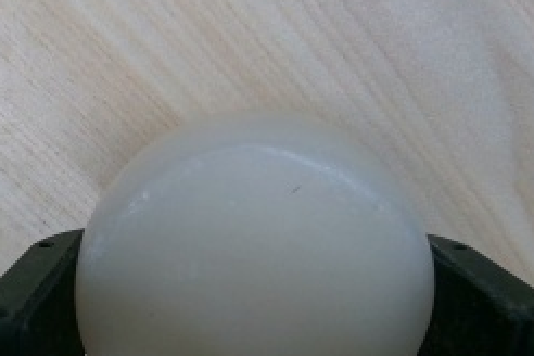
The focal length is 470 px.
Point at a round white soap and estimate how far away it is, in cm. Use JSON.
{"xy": [255, 281], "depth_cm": 7.7}
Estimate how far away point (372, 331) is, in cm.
8.0
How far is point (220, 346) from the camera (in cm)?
8.0
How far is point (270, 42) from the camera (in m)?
0.119
